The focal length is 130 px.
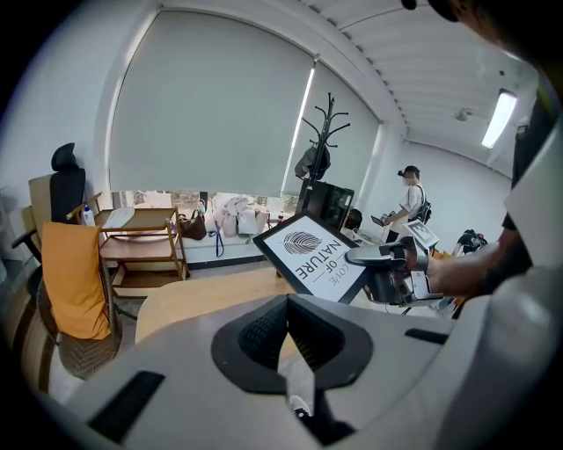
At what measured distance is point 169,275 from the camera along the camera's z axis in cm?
94.3

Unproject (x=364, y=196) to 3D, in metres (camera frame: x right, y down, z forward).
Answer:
(1.517, -0.567, 2.252)

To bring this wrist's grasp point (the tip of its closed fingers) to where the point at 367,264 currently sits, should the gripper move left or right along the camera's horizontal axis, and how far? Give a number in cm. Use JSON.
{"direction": "right", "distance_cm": 13.9}

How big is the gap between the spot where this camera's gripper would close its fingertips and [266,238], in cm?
16.5

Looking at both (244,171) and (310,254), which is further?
(244,171)

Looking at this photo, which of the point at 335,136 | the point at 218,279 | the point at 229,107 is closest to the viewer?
the point at 218,279

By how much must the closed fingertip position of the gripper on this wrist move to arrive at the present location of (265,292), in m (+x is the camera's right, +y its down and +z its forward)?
(-0.109, 0.301, 0.557)

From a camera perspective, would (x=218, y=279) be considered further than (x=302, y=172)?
No

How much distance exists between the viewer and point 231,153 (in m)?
1.079

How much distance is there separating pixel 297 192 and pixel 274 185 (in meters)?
0.332

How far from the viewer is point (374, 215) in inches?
86.90

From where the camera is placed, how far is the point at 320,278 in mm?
207

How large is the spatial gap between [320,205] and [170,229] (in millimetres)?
1134

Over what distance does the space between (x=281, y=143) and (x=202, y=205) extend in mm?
990

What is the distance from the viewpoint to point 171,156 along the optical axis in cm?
83.0

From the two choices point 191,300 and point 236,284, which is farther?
point 236,284

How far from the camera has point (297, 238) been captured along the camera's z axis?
266 mm

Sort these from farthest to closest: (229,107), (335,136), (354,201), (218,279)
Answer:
(354,201), (335,136), (229,107), (218,279)

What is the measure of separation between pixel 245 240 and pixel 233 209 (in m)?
0.347

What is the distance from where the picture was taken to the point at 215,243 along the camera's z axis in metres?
1.167

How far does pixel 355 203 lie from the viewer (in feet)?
7.726

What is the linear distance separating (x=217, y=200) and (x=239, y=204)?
287mm

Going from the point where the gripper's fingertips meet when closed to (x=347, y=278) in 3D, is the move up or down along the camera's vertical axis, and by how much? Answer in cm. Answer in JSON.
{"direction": "down", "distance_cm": 3.4}

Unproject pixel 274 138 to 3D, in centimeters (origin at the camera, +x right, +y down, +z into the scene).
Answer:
(-10.1, -88.7, 119.1)

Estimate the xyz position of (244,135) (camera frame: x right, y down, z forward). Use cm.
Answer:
(-35.9, -83.7, 105.8)

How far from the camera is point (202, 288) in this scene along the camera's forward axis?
573mm

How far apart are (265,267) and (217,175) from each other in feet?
3.549
